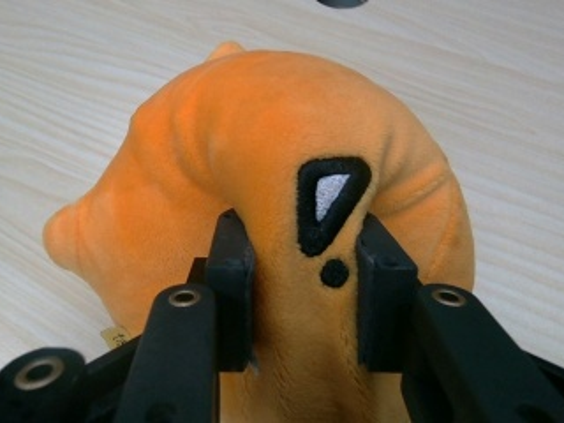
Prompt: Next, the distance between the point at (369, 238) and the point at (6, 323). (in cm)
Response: about 19.0 centimetres

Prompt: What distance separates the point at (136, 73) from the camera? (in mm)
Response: about 270 millimetres

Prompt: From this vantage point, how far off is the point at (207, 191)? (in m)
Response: about 0.099 metres

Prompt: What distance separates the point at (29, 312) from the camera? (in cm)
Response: about 18.4 centimetres

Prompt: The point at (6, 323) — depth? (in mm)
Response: about 181 millimetres

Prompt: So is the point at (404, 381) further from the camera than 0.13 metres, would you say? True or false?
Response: false

